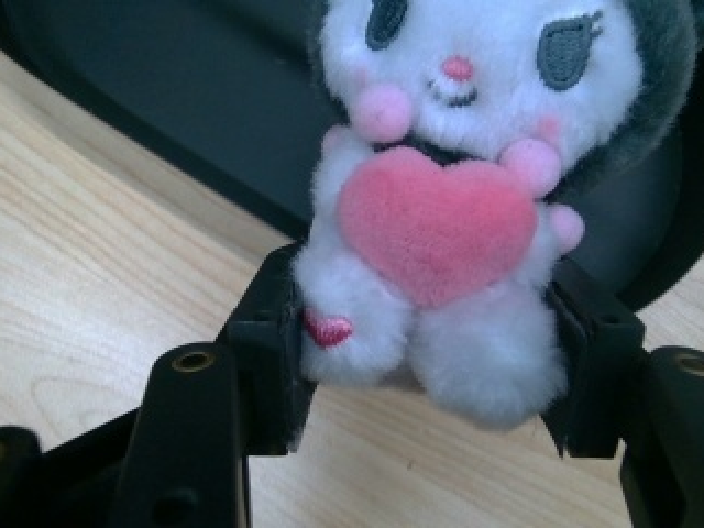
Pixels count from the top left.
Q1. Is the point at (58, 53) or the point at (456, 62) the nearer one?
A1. The point at (456, 62).

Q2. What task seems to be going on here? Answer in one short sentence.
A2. A gripper seems to be picking up or placing a plush toy near a dark tray.

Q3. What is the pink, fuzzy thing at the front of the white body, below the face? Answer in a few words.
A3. A plush heart

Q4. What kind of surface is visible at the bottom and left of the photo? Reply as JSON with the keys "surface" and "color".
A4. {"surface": "wood-grain tabletop", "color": "light tan"}

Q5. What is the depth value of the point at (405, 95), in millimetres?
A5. 70 millimetres.

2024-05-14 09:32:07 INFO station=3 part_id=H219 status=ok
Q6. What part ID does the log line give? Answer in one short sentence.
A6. The part ID in the log line is H219.

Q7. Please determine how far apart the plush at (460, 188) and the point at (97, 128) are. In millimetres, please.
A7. 173 millimetres.

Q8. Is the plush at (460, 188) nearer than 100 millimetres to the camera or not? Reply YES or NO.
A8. YES.

